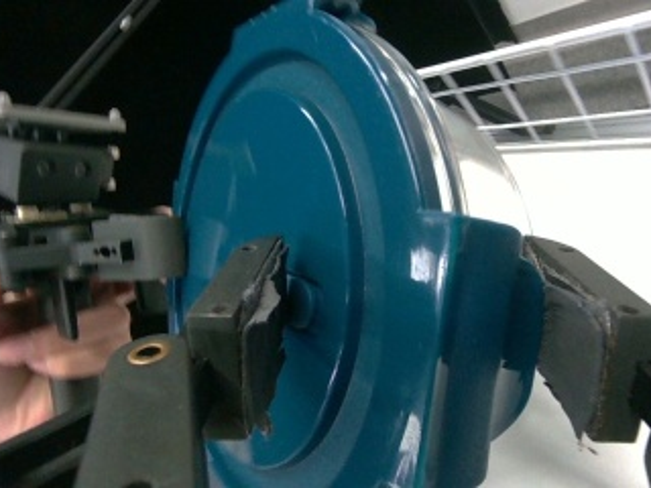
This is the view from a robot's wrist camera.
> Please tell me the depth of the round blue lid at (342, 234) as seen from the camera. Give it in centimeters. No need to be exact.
It's roughly 8cm from the lens.
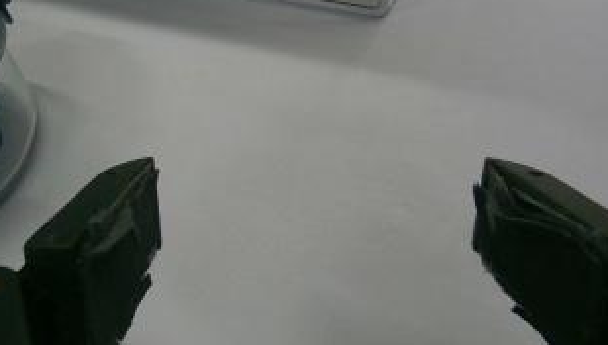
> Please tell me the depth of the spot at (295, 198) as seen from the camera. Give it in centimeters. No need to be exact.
It's roughly 18cm from the lens.
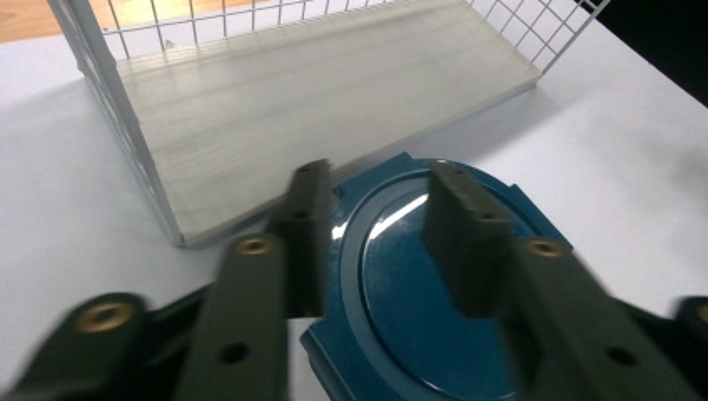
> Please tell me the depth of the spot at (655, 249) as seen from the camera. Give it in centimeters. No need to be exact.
It's roughly 32cm from the lens.
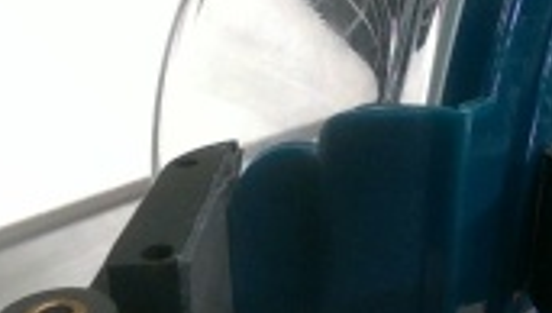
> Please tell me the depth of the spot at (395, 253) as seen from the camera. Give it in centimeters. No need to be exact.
It's roughly 9cm from the lens.
